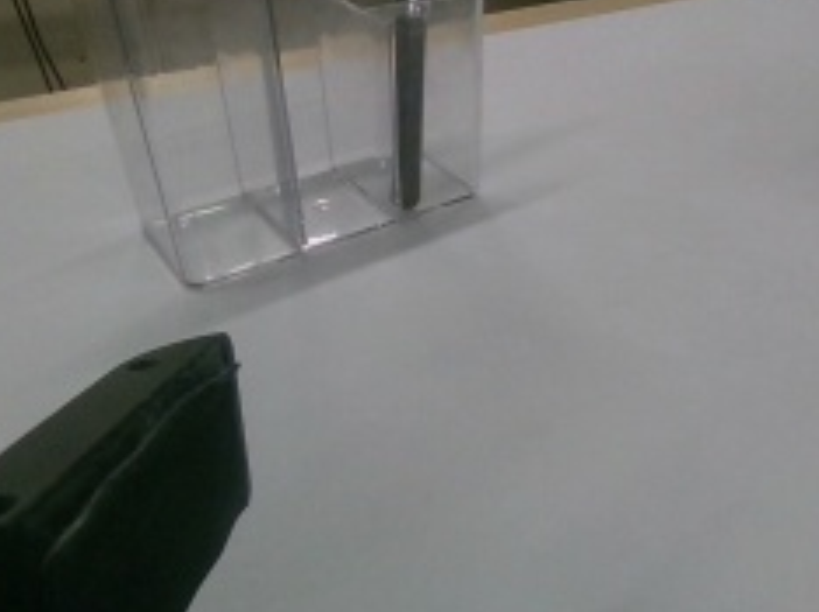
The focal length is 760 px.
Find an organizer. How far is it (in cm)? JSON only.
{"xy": [239, 22], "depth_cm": 22.7}
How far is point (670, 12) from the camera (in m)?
0.570
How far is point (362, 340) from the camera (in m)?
0.249
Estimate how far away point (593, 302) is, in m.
0.272
